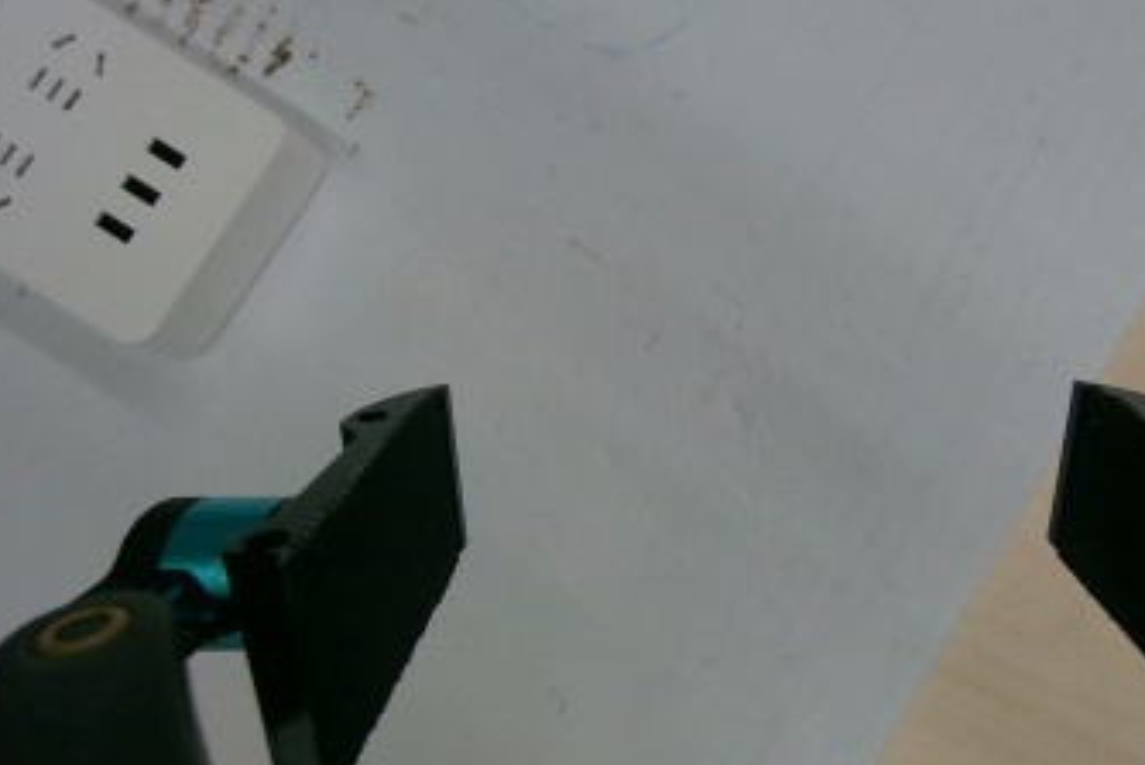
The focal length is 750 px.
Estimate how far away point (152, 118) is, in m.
0.231
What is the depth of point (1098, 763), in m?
0.256
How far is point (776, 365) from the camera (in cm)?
25.9
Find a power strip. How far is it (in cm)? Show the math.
Pixel: (135, 180)
Edge pixels: (13, 275), (158, 42)
Apparent size = √((158 − 13)² + (275 − 42)²) = 274 px
Actual size ≈ 8.5 cm
Distance from the camera = focal length × actual size ÷ apparent size = 750 × 8.5 ÷ 274 = 23.3 cm
